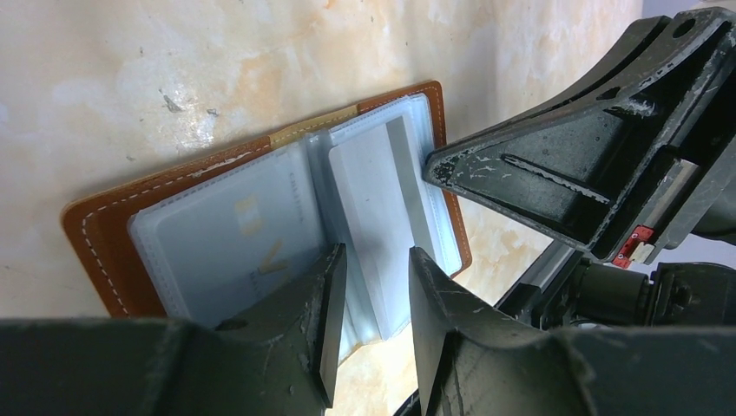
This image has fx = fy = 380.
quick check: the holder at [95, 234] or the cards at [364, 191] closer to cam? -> holder
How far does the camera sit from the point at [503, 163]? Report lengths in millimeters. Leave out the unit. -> 162
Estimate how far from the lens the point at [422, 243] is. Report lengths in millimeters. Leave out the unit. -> 185
